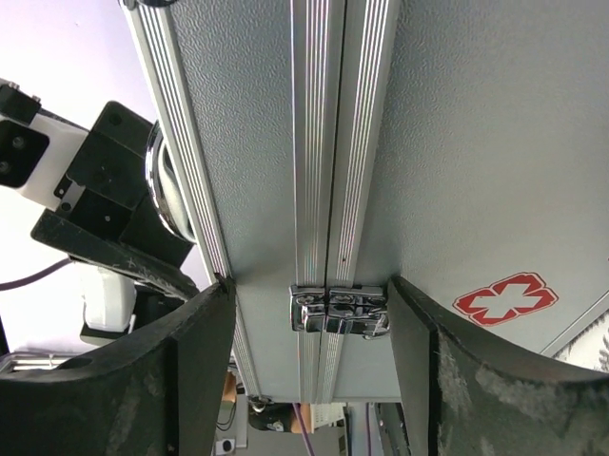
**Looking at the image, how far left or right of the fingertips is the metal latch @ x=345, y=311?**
It comes to 1.3 centimetres right.

